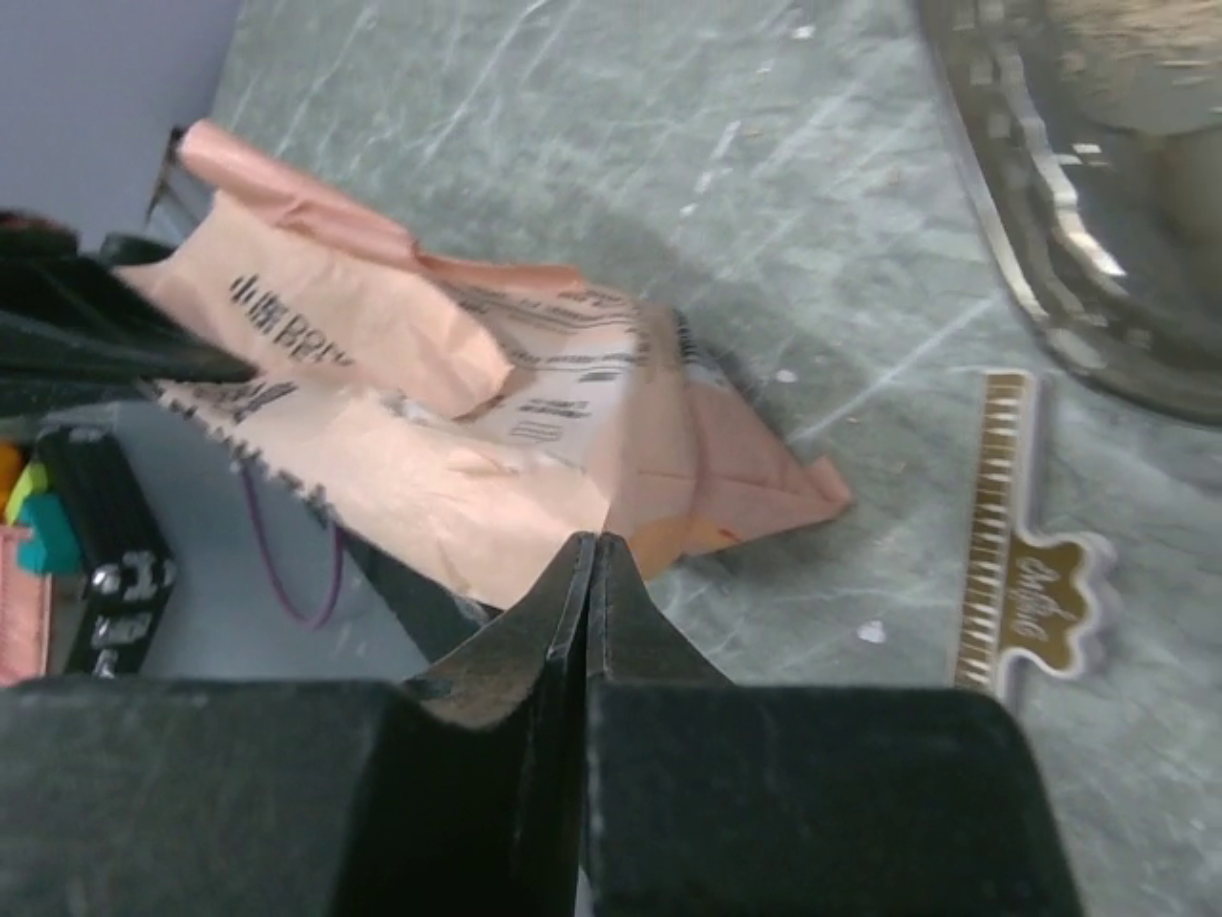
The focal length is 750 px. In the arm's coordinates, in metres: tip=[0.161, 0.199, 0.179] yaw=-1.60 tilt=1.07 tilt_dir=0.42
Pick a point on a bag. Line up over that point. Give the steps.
Bag: at (478, 440)
Going straight down, the gripper lands at: (892, 517)
Offset right in the picture: about -0.052 m
Offset up in the picture: about 0.024 m
Picture right, in the arm's axes = (cos(yaw), sin(yaw)) = (cos(-1.60), sin(-1.60)) = (-0.029, -1.000)
Picture up, in the arm's axes = (-sin(yaw), cos(yaw)) = (1.000, -0.029)
Move = offset right * picture right + offset up * picture up = -0.052 * (-0.029, -1.000) + 0.024 * (1.000, -0.029) = (0.026, 0.051) m
Goal = tip + move = (0.161, 0.199) + (0.026, 0.051) = (0.187, 0.250) m
Distance to move = sqrt(0.026^2 + 0.051^2) = 0.057 m
Lined up already (within 0.02 m)? 0.057 >= 0.02, so no
